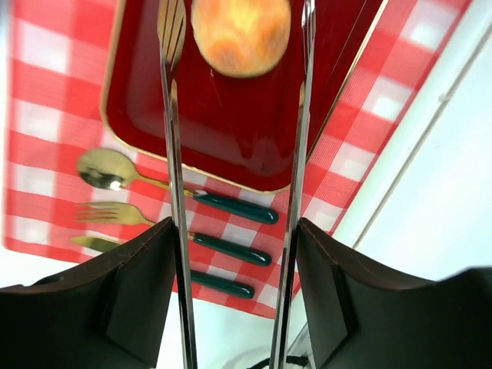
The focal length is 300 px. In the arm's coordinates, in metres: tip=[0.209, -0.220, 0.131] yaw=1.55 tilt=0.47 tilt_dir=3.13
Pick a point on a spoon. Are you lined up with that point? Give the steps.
Spoon: at (104, 168)
Spot straight below the gripper: (240, 151)
Error right in the picture ≈ -0.121 m
Error up in the picture ≈ -0.014 m
Picture right, in the arm's axes = (cos(yaw), sin(yaw)) = (cos(1.55), sin(1.55)) = (0.021, 1.000)
Picture up, in the arm's axes = (-sin(yaw), cos(yaw)) = (-1.000, 0.021)
Move = error right * picture right + error up * picture up = -0.121 * (0.021, 1.000) + (-0.014) * (-1.000, 0.021) = (0.011, -0.121) m
Goal = tip + move = (0.209, -0.220) + (0.011, -0.121) = (0.220, -0.341) m
Length of the move = sqrt(0.011^2 + (-0.121)^2) = 0.121 m
Lined up (within 0.02 m)? 0.121 >= 0.02, so no
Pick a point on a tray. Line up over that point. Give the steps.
Tray: at (238, 123)
Spot straight below the gripper: (240, 151)
Error right in the picture ≈ -0.001 m
Error up in the picture ≈ 0.024 m
Picture right, in the arm's axes = (cos(yaw), sin(yaw)) = (cos(1.55), sin(1.55)) = (0.021, 1.000)
Picture up, in the arm's axes = (-sin(yaw), cos(yaw)) = (-1.000, 0.021)
Move = error right * picture right + error up * picture up = -0.001 * (0.021, 1.000) + 0.024 * (-1.000, 0.021) = (-0.024, 0.000) m
Goal = tip + move = (0.209, -0.220) + (-0.024, 0.000) = (0.185, -0.220) m
Length of the move = sqrt((-0.024)^2 + 0.000^2) = 0.024 m
Lined up before the move (within 0.02 m)? 0.024 >= 0.02, so no
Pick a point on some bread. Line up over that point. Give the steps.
Bread: at (241, 34)
Spot straight below the gripper: (240, 151)
Error right in the picture ≈ 0.002 m
Error up in the picture ≈ 0.089 m
Picture right, in the arm's axes = (cos(yaw), sin(yaw)) = (cos(1.55), sin(1.55)) = (0.021, 1.000)
Picture up, in the arm's axes = (-sin(yaw), cos(yaw)) = (-1.000, 0.021)
Move = error right * picture right + error up * picture up = 0.002 * (0.021, 1.000) + 0.089 * (-1.000, 0.021) = (-0.089, 0.004) m
Goal = tip + move = (0.209, -0.220) + (-0.089, 0.004) = (0.120, -0.216) m
Length of the move = sqrt((-0.089)^2 + 0.004^2) = 0.089 m
Lined up before the move (within 0.02 m)? 0.089 >= 0.02, so no
